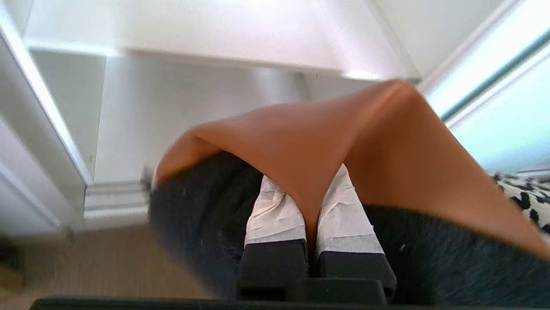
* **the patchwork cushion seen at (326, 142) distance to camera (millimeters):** 109
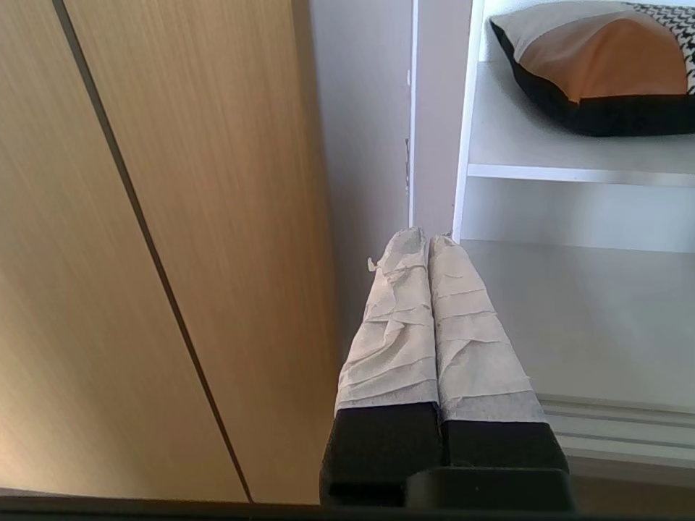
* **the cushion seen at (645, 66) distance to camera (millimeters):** 579
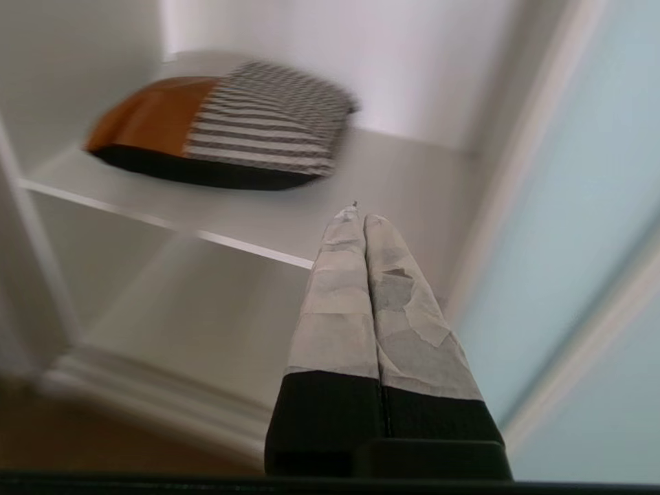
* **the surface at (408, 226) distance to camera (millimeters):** 744
